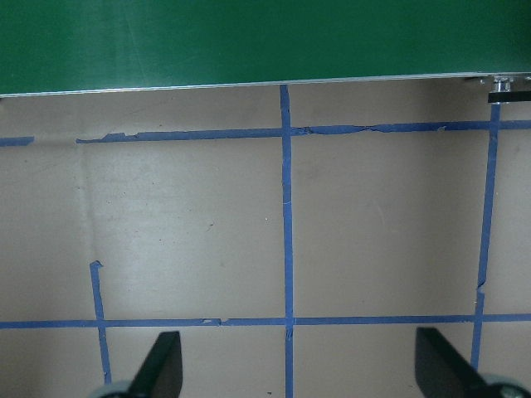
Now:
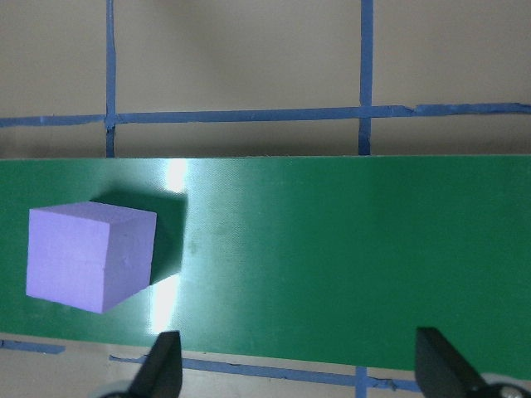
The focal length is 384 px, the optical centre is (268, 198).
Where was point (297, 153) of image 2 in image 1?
out of view
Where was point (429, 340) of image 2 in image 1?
on the gripper
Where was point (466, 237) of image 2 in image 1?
out of view
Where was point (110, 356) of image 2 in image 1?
[78, 142]
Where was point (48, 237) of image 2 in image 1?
out of view
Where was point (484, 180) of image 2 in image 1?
out of view
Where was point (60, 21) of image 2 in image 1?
out of view
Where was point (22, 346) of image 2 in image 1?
out of view
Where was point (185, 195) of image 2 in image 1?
out of view
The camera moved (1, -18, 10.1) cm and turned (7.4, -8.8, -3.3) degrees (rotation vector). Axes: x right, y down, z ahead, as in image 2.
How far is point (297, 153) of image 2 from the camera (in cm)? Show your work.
Same point in image 1: out of view, so can't triangulate
Depth ≈ 34.5 cm
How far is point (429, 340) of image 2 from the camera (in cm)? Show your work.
Same point in image 1: it moves with the camera, so can't triangulate
Depth ≈ 13.3 cm
